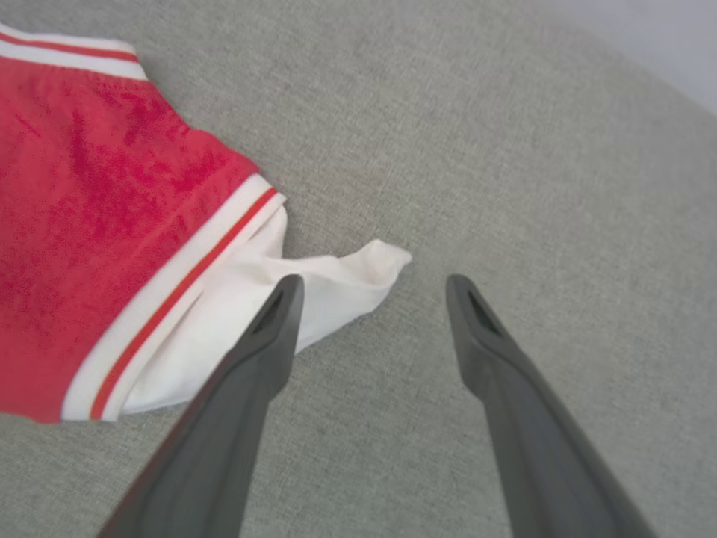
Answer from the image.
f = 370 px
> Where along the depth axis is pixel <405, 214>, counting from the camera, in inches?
7 inches.
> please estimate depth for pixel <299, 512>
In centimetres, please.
15 centimetres.
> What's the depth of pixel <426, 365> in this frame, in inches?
6 inches.
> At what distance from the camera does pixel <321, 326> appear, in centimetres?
14 centimetres.
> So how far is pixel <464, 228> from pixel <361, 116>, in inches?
3 inches.
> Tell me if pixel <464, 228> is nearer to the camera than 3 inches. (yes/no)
No.
